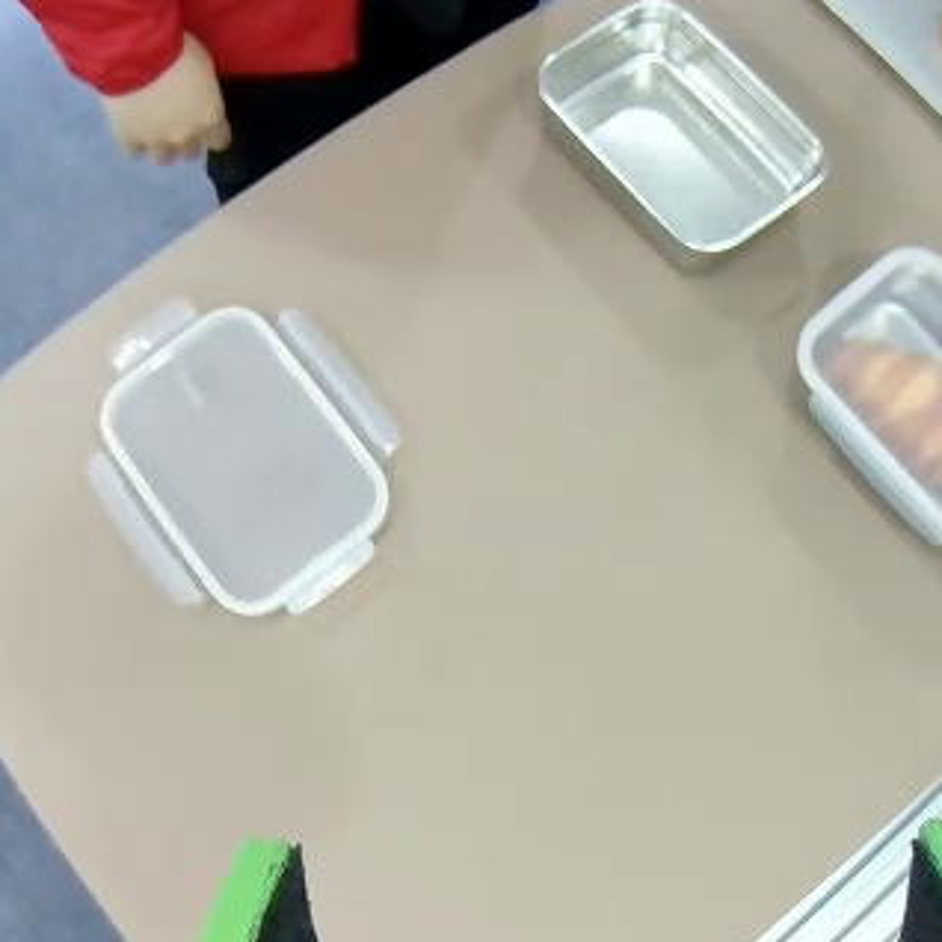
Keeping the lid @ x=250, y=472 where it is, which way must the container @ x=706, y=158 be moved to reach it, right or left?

left

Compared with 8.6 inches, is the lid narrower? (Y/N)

Y

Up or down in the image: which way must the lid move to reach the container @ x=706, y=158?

up

